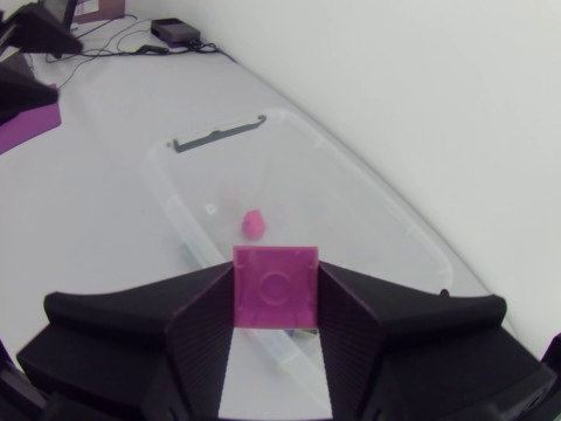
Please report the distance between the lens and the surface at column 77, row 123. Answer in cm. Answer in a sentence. It's 43.2 centimeters away.
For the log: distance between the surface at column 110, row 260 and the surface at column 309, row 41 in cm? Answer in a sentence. My estimate is 62.5 centimeters.
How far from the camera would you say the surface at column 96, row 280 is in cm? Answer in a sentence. Its depth is about 28.6 centimeters.
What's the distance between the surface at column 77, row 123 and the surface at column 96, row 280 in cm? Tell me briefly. Just about 37.2 centimeters.
